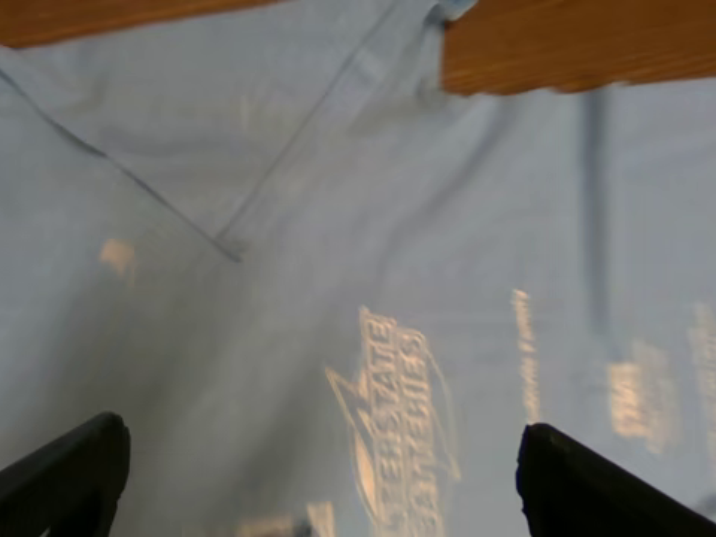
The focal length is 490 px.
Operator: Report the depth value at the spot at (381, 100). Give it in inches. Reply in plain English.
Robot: I'd say 10.1 in.
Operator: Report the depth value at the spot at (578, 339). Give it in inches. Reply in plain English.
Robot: I'd say 11.0 in.
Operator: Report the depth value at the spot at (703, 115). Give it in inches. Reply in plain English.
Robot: I'd say 12.3 in.
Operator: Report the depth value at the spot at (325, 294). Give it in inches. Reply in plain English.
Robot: I'd say 9.5 in.
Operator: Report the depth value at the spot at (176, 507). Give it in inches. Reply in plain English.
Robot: I'd say 8.6 in.
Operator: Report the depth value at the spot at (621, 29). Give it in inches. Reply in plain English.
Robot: I'd say 11.8 in.
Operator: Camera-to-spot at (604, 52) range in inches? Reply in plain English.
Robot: It's about 11.6 in away.
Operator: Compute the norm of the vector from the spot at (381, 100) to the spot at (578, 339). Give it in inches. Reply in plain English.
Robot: roughly 6.7 in
